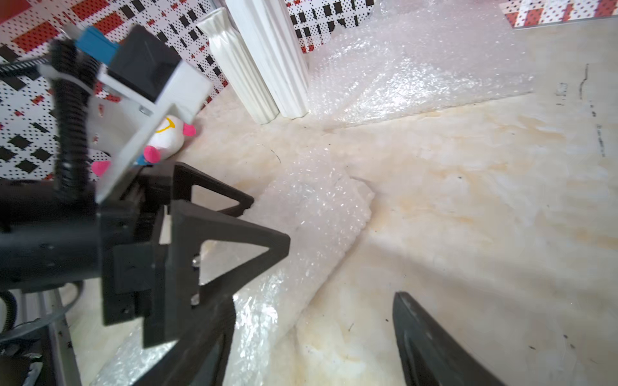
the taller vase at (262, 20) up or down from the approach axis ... up
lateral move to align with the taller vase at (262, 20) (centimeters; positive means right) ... -7.3
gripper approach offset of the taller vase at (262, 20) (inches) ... 12.4
